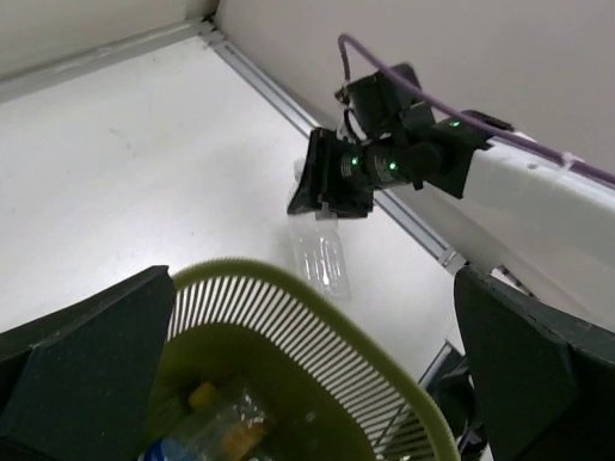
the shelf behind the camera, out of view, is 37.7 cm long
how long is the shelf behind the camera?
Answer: the shelf behind the camera is 37.7 cm long.
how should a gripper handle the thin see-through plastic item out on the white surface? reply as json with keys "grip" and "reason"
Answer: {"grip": "gentle, around the sides", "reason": "thin plastic can crush or slip if squeezed too hard"}
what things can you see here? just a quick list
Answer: robot arm with a black gripper, clear bottle, green basket with plastic items, white table, purple cable
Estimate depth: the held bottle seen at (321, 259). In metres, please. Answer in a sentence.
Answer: As far as I can tell, the held bottle seen at (321, 259) is 0.705 m from the camera.
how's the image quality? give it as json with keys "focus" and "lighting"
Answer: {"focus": "a bit soft and grainy", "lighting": "bright on the table, darker inside the basket"}
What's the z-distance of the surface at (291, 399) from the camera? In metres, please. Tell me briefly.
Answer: The surface at (291, 399) sits 0.462 m from the camera.
